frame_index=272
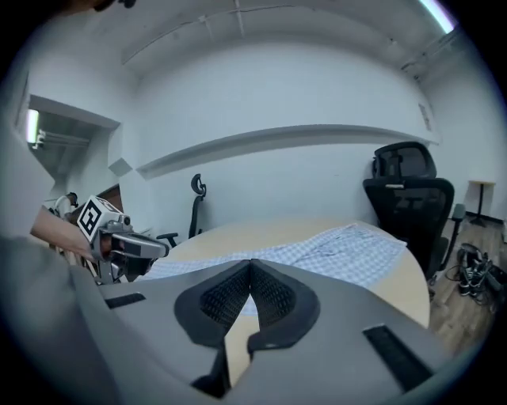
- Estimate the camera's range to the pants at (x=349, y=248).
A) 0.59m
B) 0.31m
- B
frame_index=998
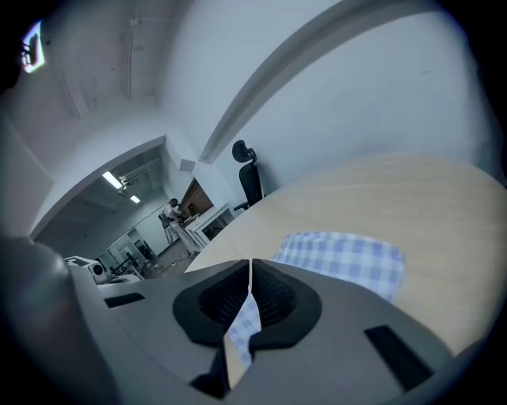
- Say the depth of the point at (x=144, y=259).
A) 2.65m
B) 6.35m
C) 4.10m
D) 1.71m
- C
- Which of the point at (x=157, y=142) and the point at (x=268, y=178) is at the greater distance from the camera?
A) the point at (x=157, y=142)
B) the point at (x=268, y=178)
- A
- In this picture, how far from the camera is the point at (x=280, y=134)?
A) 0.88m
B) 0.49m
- A
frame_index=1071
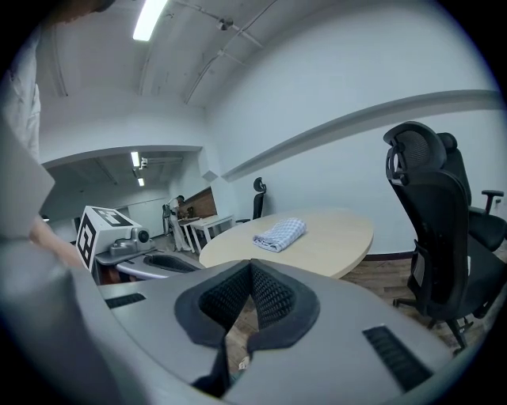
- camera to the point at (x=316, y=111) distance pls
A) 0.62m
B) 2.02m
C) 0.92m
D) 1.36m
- C
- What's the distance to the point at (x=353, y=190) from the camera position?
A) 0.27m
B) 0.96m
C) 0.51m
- B
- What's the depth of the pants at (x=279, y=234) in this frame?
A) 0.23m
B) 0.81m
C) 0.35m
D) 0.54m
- D
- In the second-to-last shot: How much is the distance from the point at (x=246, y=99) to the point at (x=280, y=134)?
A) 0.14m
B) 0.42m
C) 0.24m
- B
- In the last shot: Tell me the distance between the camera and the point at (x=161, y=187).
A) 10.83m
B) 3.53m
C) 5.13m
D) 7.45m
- C
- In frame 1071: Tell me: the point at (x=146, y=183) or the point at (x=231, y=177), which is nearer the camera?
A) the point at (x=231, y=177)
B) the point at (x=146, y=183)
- A
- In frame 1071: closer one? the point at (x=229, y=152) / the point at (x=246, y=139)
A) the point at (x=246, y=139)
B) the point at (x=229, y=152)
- A
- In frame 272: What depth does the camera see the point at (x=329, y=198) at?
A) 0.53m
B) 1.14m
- B
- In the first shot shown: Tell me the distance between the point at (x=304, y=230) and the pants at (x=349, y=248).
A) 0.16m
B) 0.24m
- B
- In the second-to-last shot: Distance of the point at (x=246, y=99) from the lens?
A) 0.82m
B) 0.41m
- A
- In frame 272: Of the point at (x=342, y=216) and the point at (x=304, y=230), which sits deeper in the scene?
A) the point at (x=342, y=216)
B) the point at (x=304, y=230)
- A
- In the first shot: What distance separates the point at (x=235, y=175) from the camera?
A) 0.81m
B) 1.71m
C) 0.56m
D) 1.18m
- D
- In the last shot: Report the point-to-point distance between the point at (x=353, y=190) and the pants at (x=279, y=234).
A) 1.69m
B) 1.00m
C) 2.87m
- B
